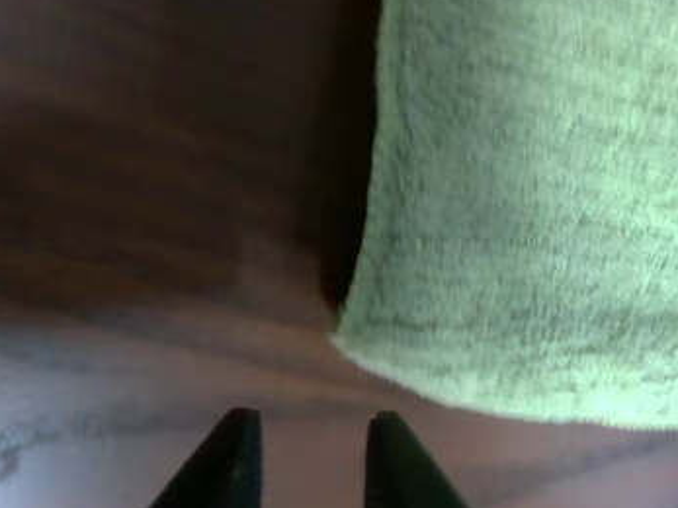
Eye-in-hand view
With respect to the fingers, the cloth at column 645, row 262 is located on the right.
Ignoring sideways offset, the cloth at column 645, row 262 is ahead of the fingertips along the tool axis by 0.06 m.
